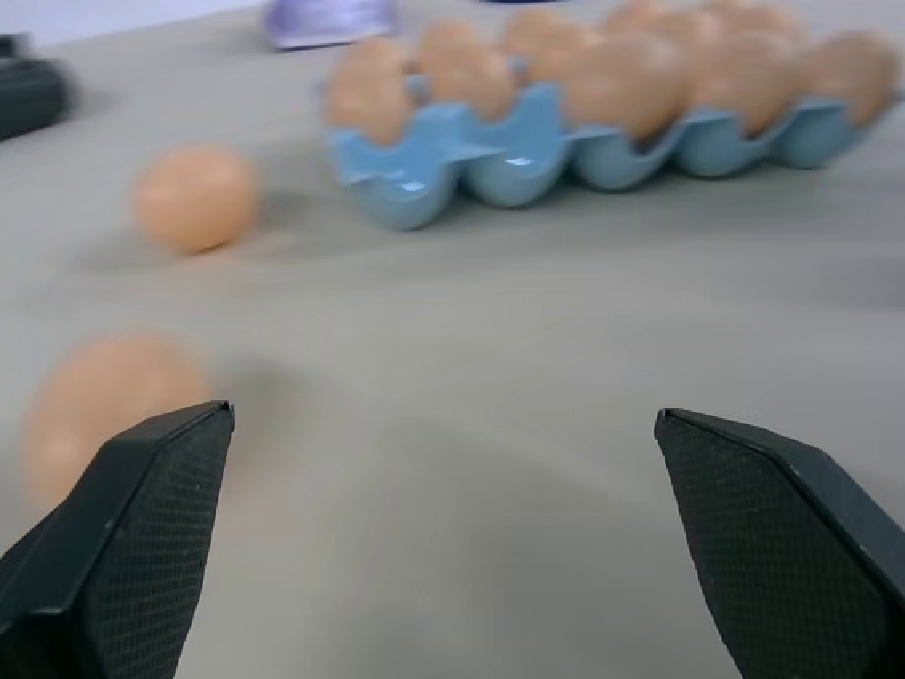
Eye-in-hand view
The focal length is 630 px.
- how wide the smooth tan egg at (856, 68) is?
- about 0.036m
